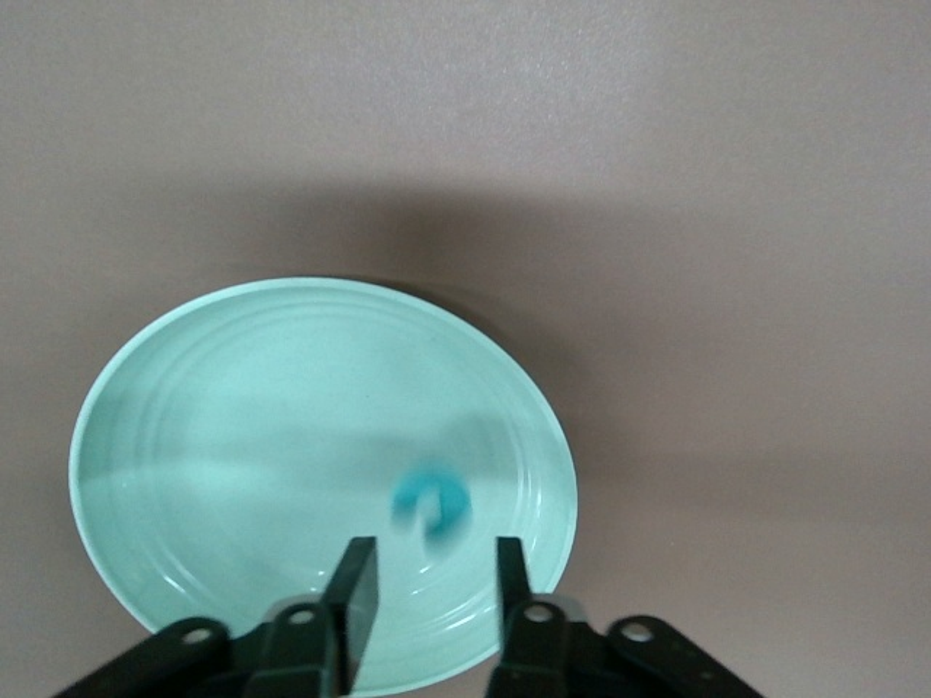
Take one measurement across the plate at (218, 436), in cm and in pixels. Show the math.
Physical size ≈ 19.4 cm
Edge pixels: (84, 401), (570, 554)
Size in the image = √((570 − 84)² + (554 − 401)²) = 510 px
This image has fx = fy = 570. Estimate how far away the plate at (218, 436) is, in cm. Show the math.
Distance from the camera = focal length × physical size ÷ size in the image = 570 × 19.4 ÷ 510 = 21.7 cm
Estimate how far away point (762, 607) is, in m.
0.282
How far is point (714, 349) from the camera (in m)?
0.231
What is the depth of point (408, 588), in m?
0.262
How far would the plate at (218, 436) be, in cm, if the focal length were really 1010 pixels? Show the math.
Distance from the camera = focal length × physical size ÷ size in the image = 1010 × 19.4 ÷ 510 = 38.4 cm
